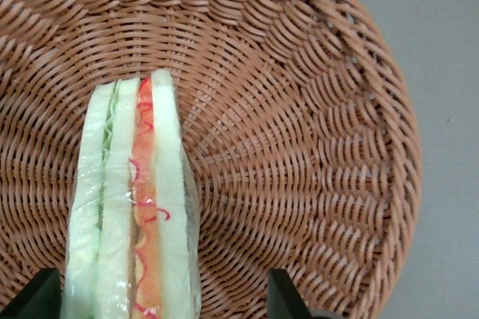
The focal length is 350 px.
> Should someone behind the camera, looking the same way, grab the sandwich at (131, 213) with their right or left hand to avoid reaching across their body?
left
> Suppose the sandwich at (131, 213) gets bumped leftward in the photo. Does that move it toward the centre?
no
